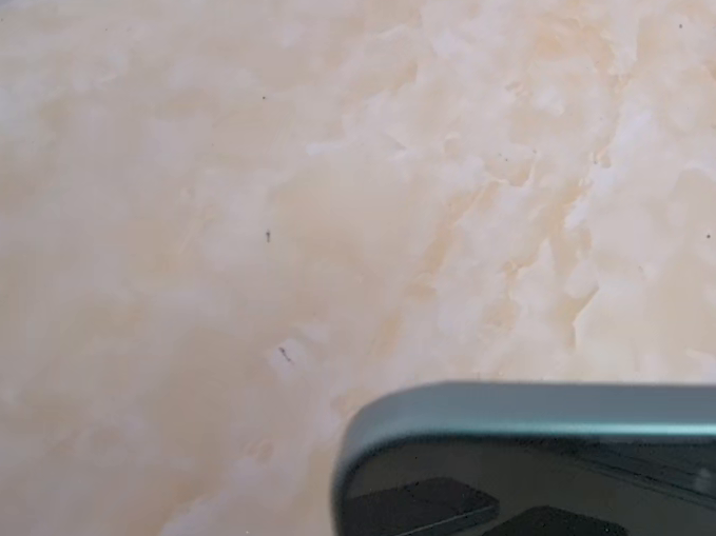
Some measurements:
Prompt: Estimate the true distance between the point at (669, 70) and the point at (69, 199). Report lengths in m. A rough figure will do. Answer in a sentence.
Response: As the crow flies, the point at (669, 70) to the point at (69, 199) is 0.25m.

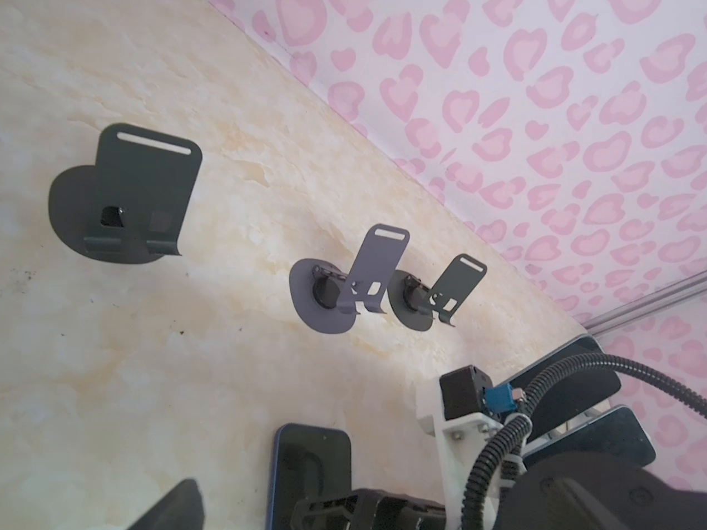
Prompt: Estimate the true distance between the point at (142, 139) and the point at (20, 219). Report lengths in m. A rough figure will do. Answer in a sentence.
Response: As the crow flies, the point at (142, 139) to the point at (20, 219) is 0.11m.

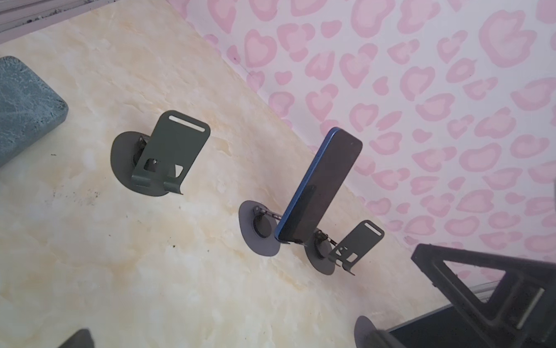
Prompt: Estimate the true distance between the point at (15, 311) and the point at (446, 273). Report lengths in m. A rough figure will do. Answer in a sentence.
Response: As the crow flies, the point at (15, 311) to the point at (446, 273) is 0.33m.

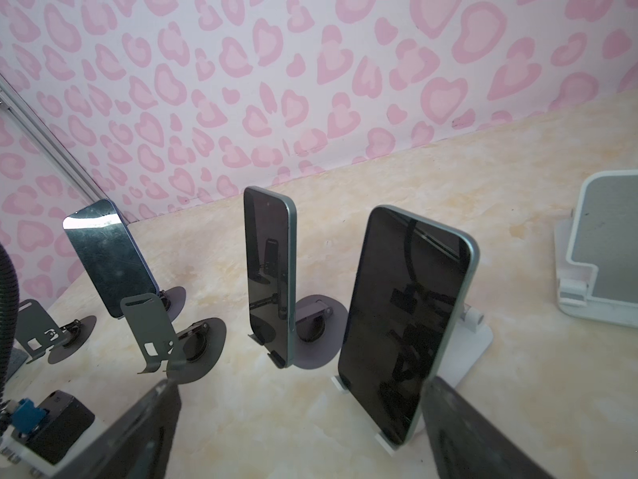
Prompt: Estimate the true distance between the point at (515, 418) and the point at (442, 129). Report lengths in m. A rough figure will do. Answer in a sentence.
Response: As the crow flies, the point at (515, 418) to the point at (442, 129) is 0.46m.

